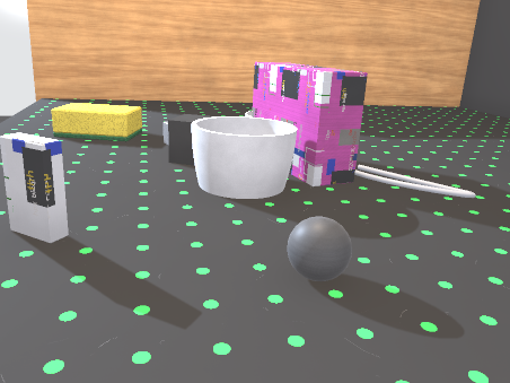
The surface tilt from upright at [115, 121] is 0°.
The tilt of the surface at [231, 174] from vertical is 9°.
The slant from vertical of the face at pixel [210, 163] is 8°.
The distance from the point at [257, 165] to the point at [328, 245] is 6.1 inches.
